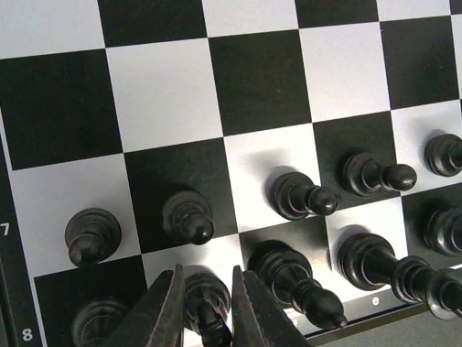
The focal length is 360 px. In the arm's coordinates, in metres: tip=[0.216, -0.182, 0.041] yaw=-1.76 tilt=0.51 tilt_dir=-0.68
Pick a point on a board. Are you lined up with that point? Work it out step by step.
Board: pixel (134, 73)
Where the gripper would land: (197, 273)
Error right in the picture ~ -0.019 m
Error up in the picture ~ 0.061 m
Picture right, in the arm's axes = (cos(yaw), sin(yaw)) = (cos(-1.76), sin(-1.76)) = (-0.188, -0.982)
Picture up, in the arm's axes = (-sin(yaw), cos(yaw)) = (0.982, -0.188)
Move = error right * picture right + error up * picture up = -0.019 * (-0.188, -0.982) + 0.061 * (0.982, -0.188) = (0.063, 0.007) m
New position = tip + move = (0.216, -0.182) + (0.063, 0.007) = (0.279, -0.175) m
Distance to move = sqrt(0.063**2 + 0.007**2) = 0.063 m
Lined up (within 0.02 m)? 0.063 >= 0.02, so no
